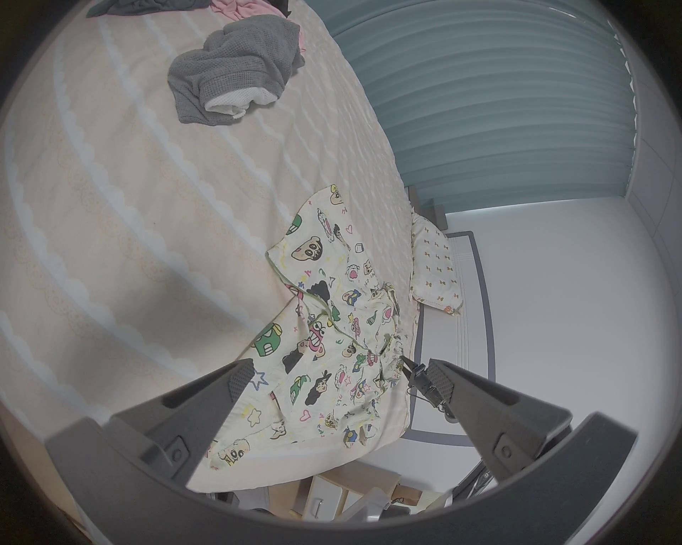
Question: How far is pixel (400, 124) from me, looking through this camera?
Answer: approx. 106.8 cm

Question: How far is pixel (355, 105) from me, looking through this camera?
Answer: approx. 59.2 cm

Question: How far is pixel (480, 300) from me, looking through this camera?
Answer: approx. 96.7 cm

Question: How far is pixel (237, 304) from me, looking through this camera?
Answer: approx. 18.2 cm

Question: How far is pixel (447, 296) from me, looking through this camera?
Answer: approx. 97.8 cm

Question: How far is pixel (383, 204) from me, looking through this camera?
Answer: approx. 67.2 cm

